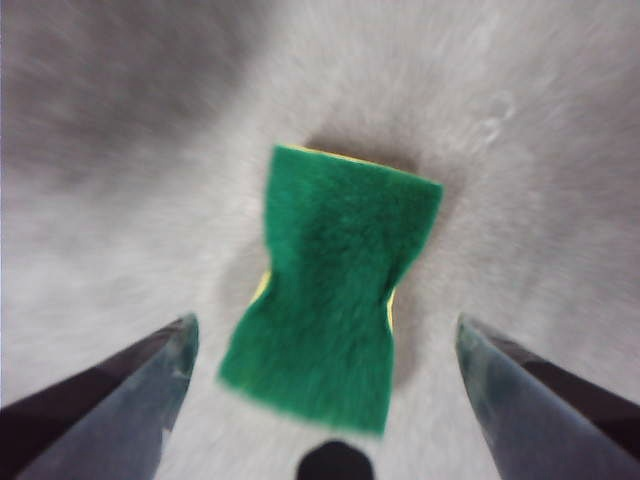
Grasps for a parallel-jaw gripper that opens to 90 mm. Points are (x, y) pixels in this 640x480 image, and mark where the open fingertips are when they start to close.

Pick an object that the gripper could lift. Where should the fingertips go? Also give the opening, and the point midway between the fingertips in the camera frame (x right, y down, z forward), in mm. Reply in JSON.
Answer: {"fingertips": [[242, 260], [420, 305]], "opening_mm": 80, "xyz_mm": [1, 19, 196]}

